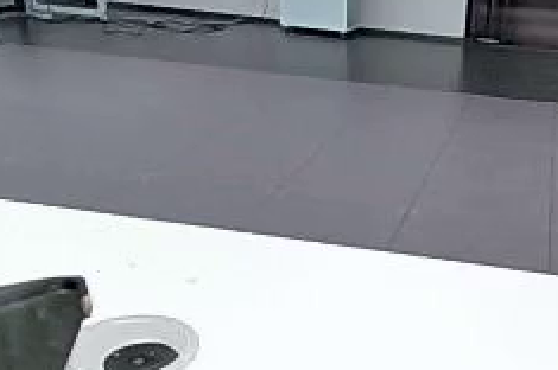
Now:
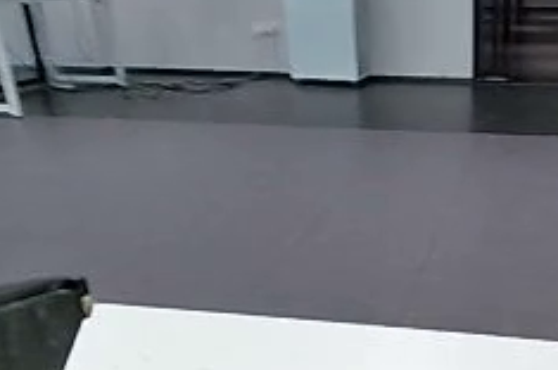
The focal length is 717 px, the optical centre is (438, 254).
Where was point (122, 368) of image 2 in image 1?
[107, 272]
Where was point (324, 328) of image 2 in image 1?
[313, 249]
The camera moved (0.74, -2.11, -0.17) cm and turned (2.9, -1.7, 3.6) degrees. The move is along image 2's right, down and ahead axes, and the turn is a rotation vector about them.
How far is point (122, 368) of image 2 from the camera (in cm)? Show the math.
In image 1: (107, 272)
Lens distortion: small
Without the rotation = (107, 272) rotated by (-2.9, 1.7, -3.6) degrees = (134, 328)
Parallax in y = 328 - 368 = -40 px
Pixels from centre = 328 - 254 = 74 px
Depth = (focal length × move down - pixels from centre × move ahead) / parallax = (717 × (-2.11) - 74 × (-0.17)) / (-40) = (-1512.87 - (-12.58)) / (-40) = -1500.29 / (-40) = 37.5 cm
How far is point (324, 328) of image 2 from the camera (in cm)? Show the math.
In image 1: (313, 249)
Lens distortion: small
Without the rotation = (313, 249) rotated by (-2.9, 1.7, -3.6) degrees = (336, 292)
Parallax in y = 292 - 328 = -36 px
Pixels from centre = 292 - 254 = 38 px
Depth = (focal length × move down - pixels from centre × move ahead) / parallax = (717 × (-2.11) - 38 × (-0.17)) / (-36) = (-1512.87 - (-6.46)) / (-36) = -1506.41 / (-36) = 41.8 cm
